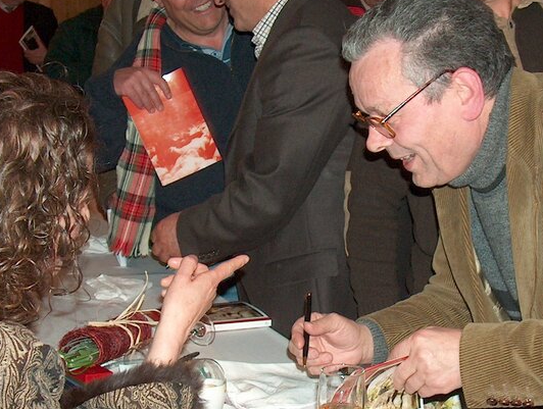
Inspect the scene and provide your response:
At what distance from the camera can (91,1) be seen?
9.66 m

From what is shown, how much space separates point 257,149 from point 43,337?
2.70ft

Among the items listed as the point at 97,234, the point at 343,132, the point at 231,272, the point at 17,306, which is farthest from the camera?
the point at 97,234

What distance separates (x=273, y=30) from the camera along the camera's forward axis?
2.84 meters

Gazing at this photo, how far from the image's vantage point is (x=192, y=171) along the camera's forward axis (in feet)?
10.1

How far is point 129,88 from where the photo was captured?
3105 millimetres

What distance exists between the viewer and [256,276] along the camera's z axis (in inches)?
116

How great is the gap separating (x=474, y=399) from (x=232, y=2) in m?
1.73

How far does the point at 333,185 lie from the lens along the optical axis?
2.91 metres

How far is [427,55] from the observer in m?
1.64

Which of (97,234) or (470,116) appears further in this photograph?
(97,234)

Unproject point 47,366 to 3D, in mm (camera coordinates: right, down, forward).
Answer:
(-318, 231, 1368)

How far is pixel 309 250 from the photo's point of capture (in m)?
2.90

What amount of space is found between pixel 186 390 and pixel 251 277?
54.6 inches

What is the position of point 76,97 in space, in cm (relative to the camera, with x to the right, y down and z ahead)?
(-32, -17, 157)

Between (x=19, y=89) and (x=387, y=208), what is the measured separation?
1.41 m

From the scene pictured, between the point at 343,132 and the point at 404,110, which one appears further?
the point at 343,132

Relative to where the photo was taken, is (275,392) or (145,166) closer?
(275,392)

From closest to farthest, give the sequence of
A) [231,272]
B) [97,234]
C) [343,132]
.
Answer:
[231,272]
[343,132]
[97,234]

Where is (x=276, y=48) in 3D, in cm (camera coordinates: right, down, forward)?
(1, -45, 279)

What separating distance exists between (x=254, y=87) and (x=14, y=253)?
4.99 feet

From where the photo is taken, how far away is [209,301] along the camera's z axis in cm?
183

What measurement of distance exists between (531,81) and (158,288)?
4.75 feet
